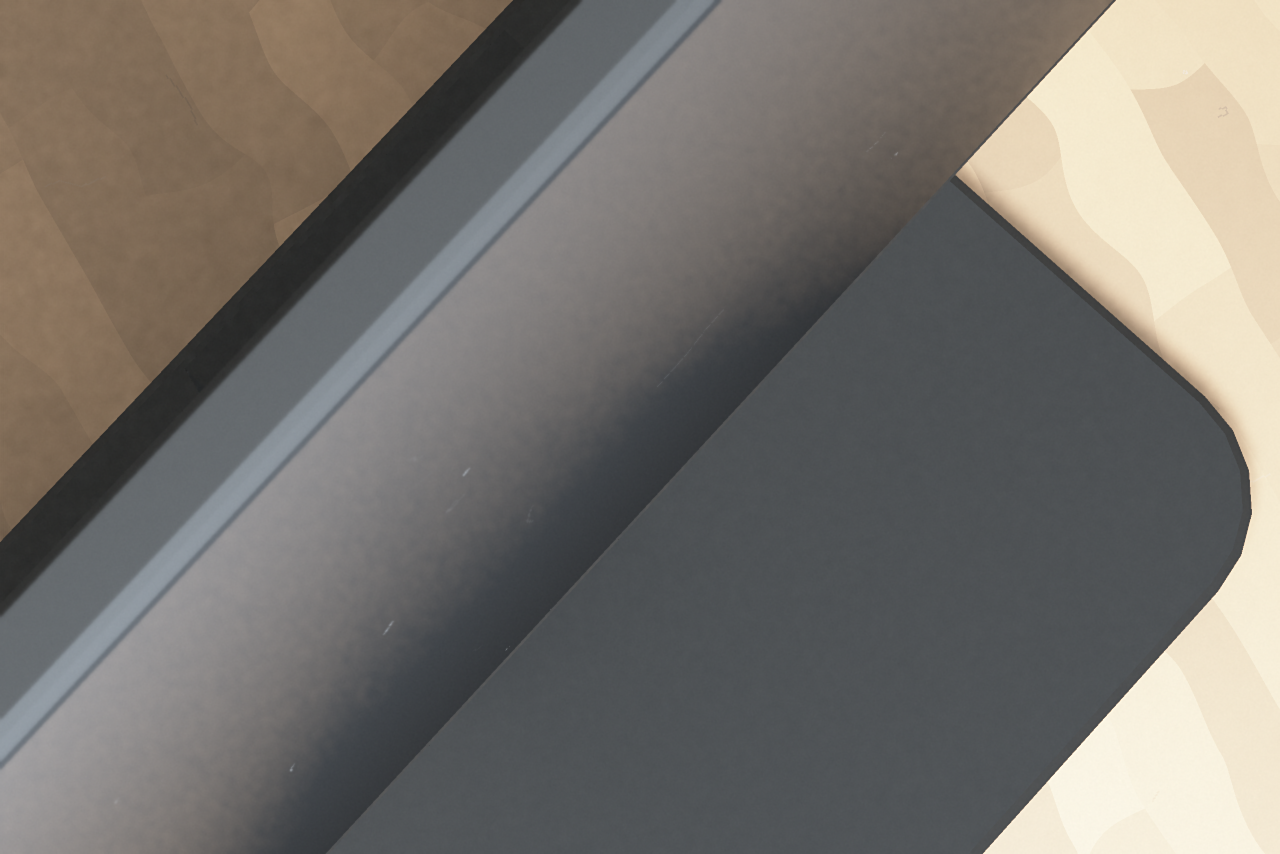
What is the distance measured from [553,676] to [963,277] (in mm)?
105

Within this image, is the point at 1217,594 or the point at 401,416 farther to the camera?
the point at 1217,594

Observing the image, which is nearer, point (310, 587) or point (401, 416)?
point (401, 416)

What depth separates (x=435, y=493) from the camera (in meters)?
0.450

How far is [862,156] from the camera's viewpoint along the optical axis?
1.799ft

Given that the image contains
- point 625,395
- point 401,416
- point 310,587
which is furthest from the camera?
point 625,395

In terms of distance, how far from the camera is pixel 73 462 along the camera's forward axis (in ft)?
2.497

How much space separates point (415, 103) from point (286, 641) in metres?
0.334

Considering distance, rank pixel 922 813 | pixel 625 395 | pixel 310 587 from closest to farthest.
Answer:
pixel 310 587 < pixel 625 395 < pixel 922 813

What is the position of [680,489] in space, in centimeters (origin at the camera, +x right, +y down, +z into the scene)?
(0.7, 1.1, 75.1)

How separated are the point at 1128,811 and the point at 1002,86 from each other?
0.569 ft

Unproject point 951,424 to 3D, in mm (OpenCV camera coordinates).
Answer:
(57, 0, 753)

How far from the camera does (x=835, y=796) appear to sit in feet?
2.437

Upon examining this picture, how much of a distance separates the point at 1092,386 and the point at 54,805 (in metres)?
0.389

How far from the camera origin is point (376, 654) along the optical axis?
0.516m

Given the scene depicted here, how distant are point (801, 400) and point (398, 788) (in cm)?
10.2

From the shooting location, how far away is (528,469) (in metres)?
0.503

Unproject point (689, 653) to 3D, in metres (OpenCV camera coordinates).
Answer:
(0.009, 0.041, 0.747)

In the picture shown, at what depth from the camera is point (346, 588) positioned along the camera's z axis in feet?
1.470

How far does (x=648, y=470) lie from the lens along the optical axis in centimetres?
62.6

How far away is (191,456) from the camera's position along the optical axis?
13.76 inches

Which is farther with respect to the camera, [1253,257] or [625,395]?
[1253,257]

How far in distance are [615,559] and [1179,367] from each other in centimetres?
11.2
